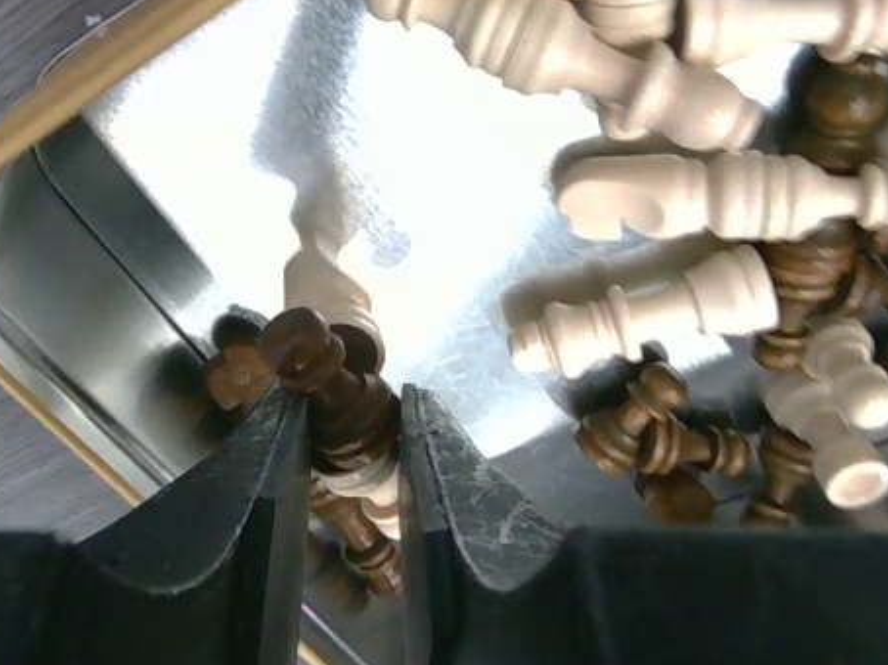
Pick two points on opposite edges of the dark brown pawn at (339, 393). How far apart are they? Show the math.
Real size ~ 2.7 cm
Edges: (295, 310), (374, 458)
Size in pixels = sqrt((374 - 295)**2 + (458 - 310)**2) = 168 px
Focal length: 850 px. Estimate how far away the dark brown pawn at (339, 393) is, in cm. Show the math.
Distance = focal length * real size / size in pixels = 850 * 2.7 / 168 = 13.7 cm
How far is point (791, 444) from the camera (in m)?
0.196
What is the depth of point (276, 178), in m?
0.176
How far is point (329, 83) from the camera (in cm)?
16.5
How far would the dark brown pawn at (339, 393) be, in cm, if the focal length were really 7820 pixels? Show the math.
Distance = focal length * real size / size in pixels = 7820 * 2.7 / 168 = 125.7 cm
